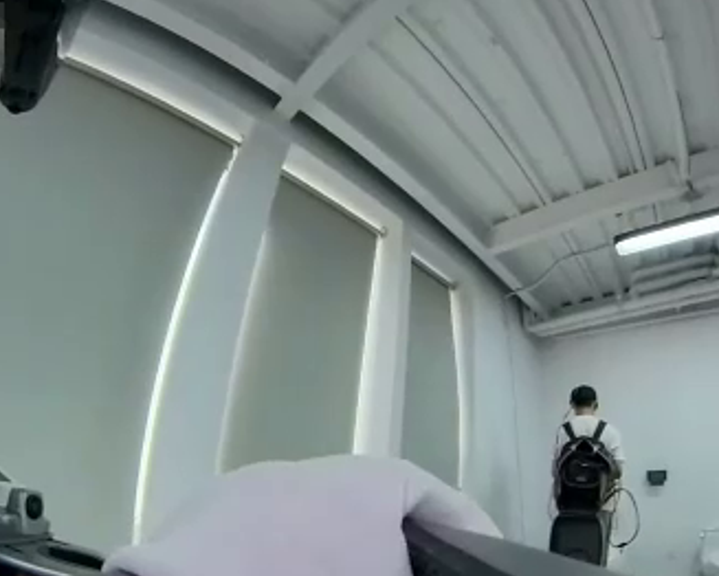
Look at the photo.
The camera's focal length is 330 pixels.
Input: Checking: how far is the back wall near <691, 399> from my camera right now?
Output: 1.95 m
Input: How far do you reckon the surface at <317, 394> is from the back wall near <691, 399>?
Output: 3.07 m
Input: How much deeper does the surface at <599, 192> sit in the image than the surface at <102, 548>?
Output: 1.17 m
Input: What depth would a depth sensor at the camera report for the surface at <317, 394>?
Output: 1.54 m
Input: How far does the surface at <555, 240> lie from the point of view of this shot?
Output: 2.49 m
Input: Find the real distance, not the image one, between the surface at <636, 515> and the surface at <555, 240>.
Output: 2.45 m
